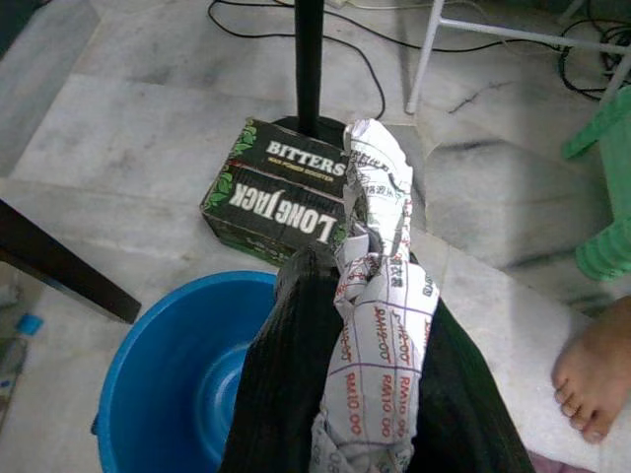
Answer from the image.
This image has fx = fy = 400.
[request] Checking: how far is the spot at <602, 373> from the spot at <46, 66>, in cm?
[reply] 120.3cm
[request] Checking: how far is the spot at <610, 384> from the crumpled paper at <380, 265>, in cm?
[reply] 72.4cm
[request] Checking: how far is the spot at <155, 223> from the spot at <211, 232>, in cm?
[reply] 10.6cm
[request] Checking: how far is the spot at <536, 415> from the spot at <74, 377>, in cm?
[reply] 72.6cm
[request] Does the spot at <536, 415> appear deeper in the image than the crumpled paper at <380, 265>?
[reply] yes
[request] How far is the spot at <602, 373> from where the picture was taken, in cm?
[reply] 60.7cm
